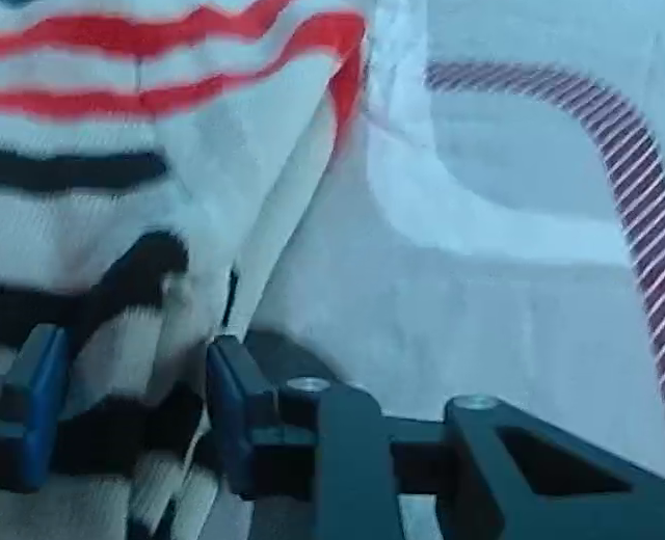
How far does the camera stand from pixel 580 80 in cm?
30.1

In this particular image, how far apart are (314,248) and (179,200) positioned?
60 millimetres

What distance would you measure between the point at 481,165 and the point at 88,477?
0.182 m

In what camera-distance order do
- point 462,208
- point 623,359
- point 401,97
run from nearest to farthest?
point 623,359 → point 462,208 → point 401,97

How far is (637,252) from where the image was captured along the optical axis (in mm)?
235

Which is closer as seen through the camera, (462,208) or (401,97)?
(462,208)

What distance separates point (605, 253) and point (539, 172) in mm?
41

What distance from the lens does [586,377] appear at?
0.664 ft

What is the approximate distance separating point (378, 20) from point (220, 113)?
0.495ft

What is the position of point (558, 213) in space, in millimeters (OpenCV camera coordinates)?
(75, -17, 247)

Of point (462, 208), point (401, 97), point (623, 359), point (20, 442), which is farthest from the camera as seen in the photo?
point (401, 97)

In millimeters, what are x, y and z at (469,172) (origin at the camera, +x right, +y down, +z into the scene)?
(47, -32, 260)

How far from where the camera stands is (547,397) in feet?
0.649

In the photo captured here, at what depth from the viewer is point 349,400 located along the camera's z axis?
3.87 inches

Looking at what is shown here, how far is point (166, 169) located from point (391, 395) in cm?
8.2

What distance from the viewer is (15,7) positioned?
24.1cm

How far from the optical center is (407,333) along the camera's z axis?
211 millimetres

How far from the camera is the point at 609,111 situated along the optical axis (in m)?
0.288

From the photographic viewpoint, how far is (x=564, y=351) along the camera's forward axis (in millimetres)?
208

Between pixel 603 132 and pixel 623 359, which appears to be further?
pixel 603 132

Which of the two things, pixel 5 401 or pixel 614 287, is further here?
pixel 614 287

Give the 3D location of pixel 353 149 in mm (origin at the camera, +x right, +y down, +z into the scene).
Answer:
(8, -42, 268)

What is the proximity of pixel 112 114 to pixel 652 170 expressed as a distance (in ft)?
0.616
